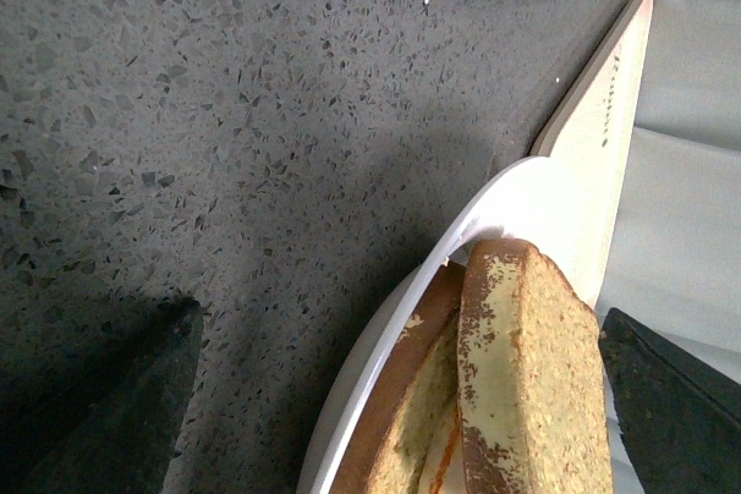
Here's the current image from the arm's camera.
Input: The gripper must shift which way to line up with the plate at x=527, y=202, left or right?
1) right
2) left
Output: 1) right
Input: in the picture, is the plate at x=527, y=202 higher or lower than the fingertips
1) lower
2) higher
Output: 2) higher
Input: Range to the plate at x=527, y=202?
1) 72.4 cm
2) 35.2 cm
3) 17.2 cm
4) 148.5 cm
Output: 3) 17.2 cm
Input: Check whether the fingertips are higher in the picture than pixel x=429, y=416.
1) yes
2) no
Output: 1) yes
